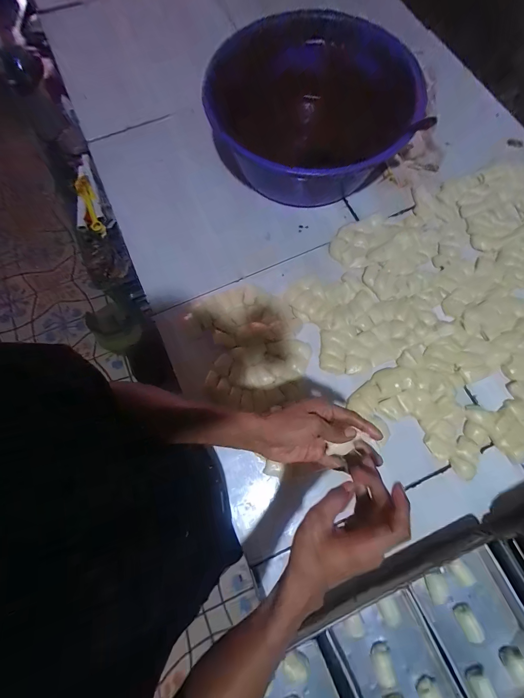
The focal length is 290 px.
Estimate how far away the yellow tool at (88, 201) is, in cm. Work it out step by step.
Edge pixels: (83, 174), (101, 235)
Real size across the line of sight ~ 19.2 cm
Size in pixels = sqrt((101 - 83)**2 + (235 - 174)**2) = 64 px
Depth = focal length * real size / size in pixels = 290 * 19.2 / 64 = 87.0 cm
